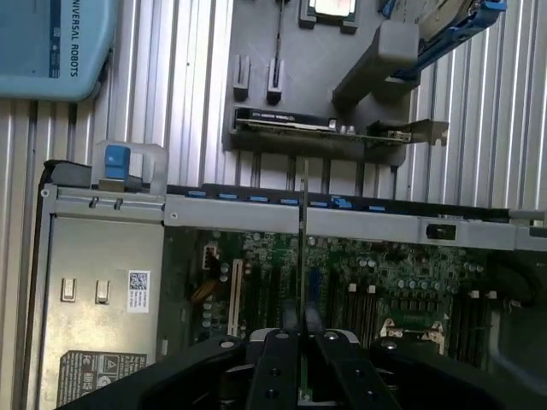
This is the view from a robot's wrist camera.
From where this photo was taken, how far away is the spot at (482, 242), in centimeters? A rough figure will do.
22 centimeters.
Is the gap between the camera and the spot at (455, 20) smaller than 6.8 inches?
No.
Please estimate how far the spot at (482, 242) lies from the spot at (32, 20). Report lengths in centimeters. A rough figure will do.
43 centimeters.
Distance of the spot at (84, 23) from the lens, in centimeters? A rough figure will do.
32 centimeters.
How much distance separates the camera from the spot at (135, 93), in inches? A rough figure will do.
14 inches.
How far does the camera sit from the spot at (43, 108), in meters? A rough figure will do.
0.35 meters.
